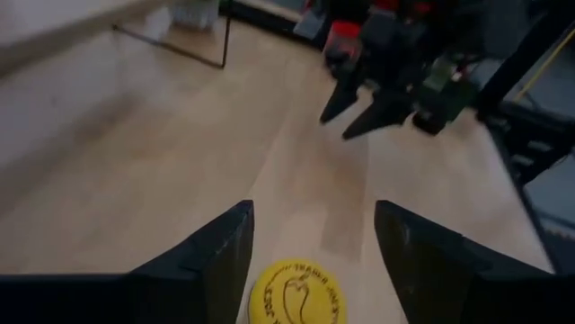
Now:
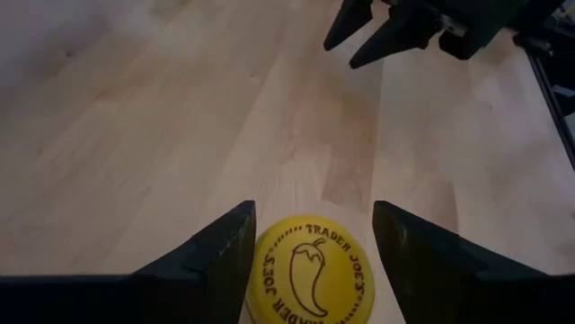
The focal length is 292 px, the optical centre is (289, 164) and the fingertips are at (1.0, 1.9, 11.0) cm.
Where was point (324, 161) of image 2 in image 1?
[321, 216]
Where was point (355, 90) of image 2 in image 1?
[346, 159]
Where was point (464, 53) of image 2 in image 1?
[433, 130]
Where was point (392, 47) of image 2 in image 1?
[375, 123]
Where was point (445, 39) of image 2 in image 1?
[417, 119]
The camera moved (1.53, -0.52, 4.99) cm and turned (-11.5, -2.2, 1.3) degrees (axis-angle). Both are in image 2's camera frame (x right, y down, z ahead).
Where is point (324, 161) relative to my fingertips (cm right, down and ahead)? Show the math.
Match in image 1: (321, 216)
Lens distortion: small
Corrected for the turn = (321, 216) rotated by (11.5, 2.2, -1.3) degrees = (332, 156)
Disparity in x = 332 - 324 = 8 px, too small to triangulate
Estimated depth ≈ 26.9 cm
Right of the camera = (x - centre x) × depth / focal length = (324 - 289) × 26.9 / 292 = 3.2 cm
Down from the camera = (y - centre y) × depth / focal length = (161 - 164) × 26.9 / 292 = -0.3 cm
Offset = (right, down, depth) - fingertips = (3.2, -0.3, 26.9) - (1.0, 1.9, 11.0) = (2.2, -2.2, 15.9) cm
Between the fingers? no
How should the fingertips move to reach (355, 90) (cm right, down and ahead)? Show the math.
Match in image 1: (346, 159)
Lens distortion: small
Corrected for the turn = (346, 159) rotated by (11.5, 2.2, -1.3) degrees = (359, 98)
Disparity in y = 98 - 90 = 8 px, too small to triangulate
Estimated depth ≈ 33.4 cm
Right of the camera = (x - centre x) × depth / focal length = (355 - 289) × 33.4 / 292 = 7.5 cm
Down from the camera = (y - centre y) × depth / focal length = (90 - 164) × 33.4 / 292 = -8.5 cm
Offset = (right, down, depth) - fingertips = (7.5, -8.5, 33.4) - (1.0, 1.9, 11.0) = (6.5, -10.4, 22.4) cm
Between the fingers? no
